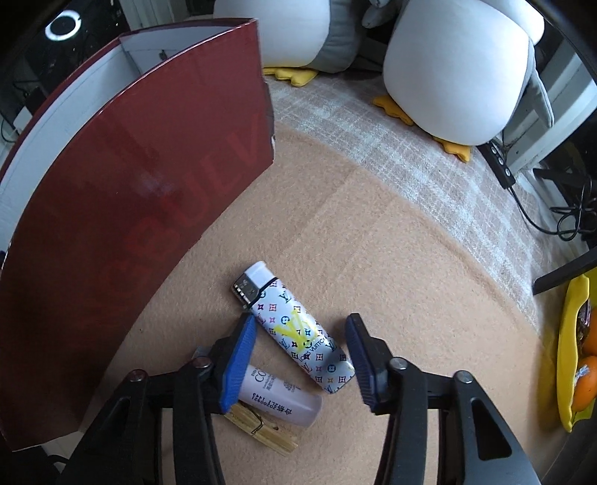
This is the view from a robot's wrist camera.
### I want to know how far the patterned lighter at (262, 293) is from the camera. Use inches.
4.5 in

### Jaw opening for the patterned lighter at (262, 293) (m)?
0.022 m

